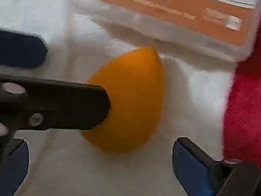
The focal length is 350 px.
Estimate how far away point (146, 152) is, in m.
0.172
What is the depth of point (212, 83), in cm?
17.1
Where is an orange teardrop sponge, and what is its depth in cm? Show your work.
Location: (132, 98)
Opposite edges: (118, 155), (129, 50)
Apparent span = sqrt((129 - 118)**2 + (155 - 50)**2) = 106 px
Real span ~ 4.9 cm
Depth = focal length * real span / apparent span = 350 * 4.9 / 106 = 16.2 cm
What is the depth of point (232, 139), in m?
0.162
